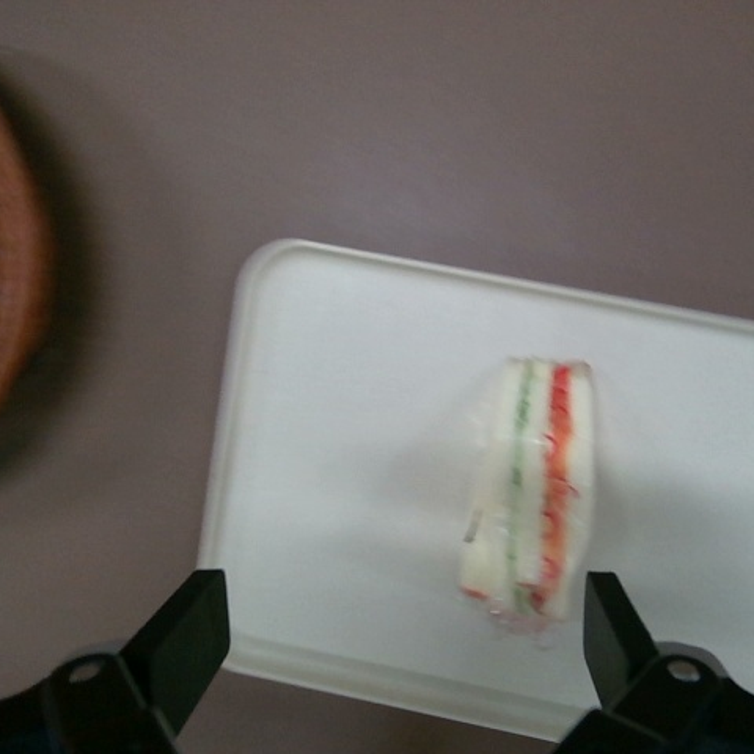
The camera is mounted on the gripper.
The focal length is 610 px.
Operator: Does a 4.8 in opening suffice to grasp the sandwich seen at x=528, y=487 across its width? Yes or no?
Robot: Yes
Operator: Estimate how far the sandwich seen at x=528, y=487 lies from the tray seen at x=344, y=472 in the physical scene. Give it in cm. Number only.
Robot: 12.2
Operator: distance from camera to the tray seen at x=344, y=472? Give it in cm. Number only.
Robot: 36.8
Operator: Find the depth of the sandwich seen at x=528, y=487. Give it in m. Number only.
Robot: 0.304
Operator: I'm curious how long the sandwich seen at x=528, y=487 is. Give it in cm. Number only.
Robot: 14.2
